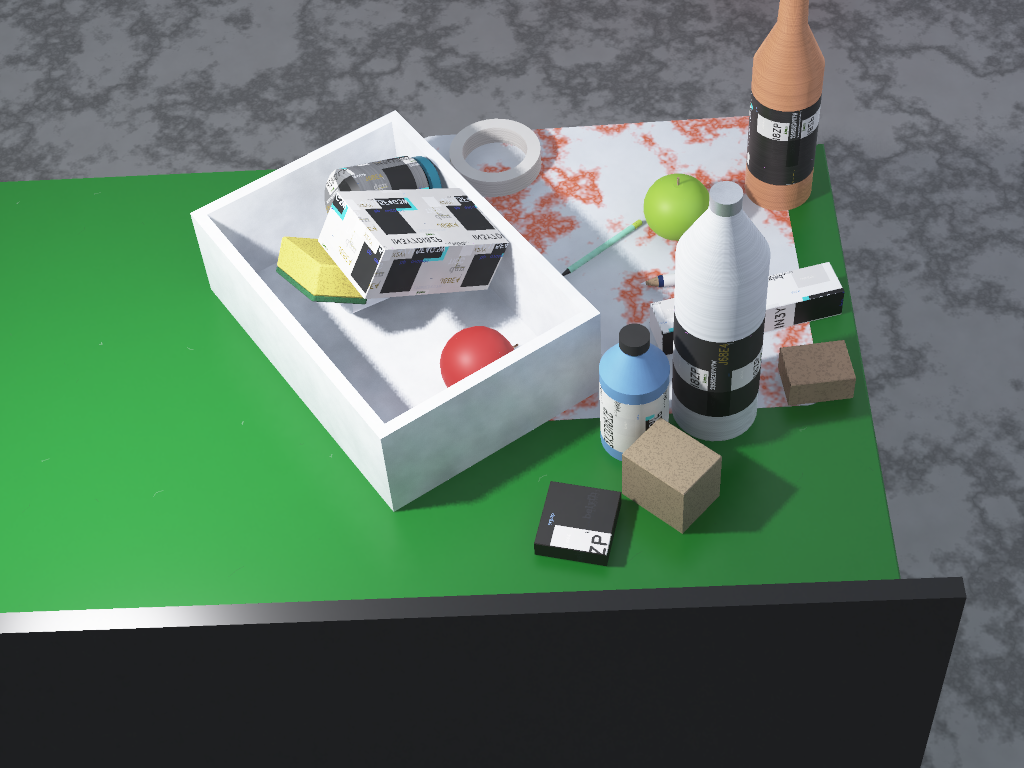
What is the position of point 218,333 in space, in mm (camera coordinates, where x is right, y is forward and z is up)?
(-321, 1931, 55)

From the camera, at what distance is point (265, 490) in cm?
179.3

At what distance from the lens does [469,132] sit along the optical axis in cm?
207.6

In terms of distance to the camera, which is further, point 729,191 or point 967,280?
point 967,280

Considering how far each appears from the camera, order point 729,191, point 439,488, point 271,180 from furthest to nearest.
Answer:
point 271,180 → point 439,488 → point 729,191

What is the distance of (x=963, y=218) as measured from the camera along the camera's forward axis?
9.537 feet

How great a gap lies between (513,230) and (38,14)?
6.116 ft

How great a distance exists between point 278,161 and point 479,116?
0.363 m

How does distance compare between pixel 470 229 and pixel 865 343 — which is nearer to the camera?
pixel 470 229

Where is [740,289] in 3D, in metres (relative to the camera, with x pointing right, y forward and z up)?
(0.210, 1.626, 0.087)

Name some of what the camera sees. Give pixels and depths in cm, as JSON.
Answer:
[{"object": "bottle", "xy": [719, 319], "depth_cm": 165.6}]

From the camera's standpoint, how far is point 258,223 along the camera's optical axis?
193.2 cm

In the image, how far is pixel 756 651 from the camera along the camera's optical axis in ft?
4.964

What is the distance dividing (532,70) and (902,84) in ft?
2.159

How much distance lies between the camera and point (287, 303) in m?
1.949

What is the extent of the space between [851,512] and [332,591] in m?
0.514

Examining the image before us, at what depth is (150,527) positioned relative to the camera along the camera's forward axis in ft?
5.811

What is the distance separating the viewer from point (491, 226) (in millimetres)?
1842
